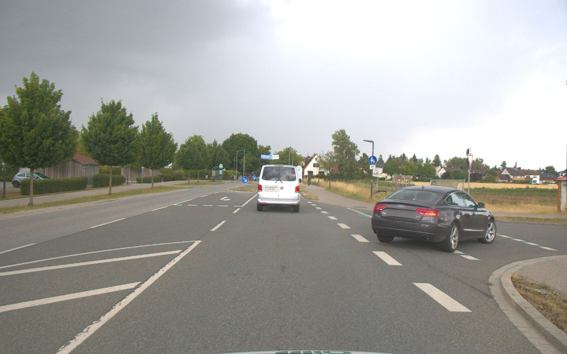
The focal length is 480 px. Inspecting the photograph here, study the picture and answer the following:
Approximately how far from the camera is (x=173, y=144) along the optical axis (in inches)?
1939

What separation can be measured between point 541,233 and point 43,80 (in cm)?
2476

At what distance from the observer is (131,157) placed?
3718 cm

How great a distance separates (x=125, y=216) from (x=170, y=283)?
35.6 ft

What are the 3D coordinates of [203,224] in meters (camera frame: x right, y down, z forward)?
(-2.57, 1.46, 14.51)

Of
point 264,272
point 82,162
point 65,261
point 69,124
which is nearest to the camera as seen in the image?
point 264,272

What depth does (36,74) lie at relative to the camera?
25.7 m

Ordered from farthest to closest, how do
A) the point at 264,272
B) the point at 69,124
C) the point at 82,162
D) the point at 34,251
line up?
the point at 82,162 > the point at 69,124 > the point at 34,251 > the point at 264,272

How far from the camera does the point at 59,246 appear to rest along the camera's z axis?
9.72 m

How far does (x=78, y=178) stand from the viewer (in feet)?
149

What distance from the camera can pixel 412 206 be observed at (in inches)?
400

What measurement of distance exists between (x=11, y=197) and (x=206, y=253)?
1217 inches

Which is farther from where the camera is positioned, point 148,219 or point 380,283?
point 148,219

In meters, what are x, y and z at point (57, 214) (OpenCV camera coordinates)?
(-8.56, 1.43, 17.70)

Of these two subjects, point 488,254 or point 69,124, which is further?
point 69,124

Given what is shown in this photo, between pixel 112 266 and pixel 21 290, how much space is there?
73.2 inches

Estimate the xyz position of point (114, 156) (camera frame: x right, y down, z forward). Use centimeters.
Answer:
(-1324, -131, 3637)

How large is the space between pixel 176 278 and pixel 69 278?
1552 mm

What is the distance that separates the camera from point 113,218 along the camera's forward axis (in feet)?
52.8

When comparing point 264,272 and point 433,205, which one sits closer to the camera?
point 264,272

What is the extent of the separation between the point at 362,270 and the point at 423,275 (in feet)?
3.17

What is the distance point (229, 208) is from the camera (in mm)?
21308

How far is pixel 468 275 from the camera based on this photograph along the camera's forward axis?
7759mm
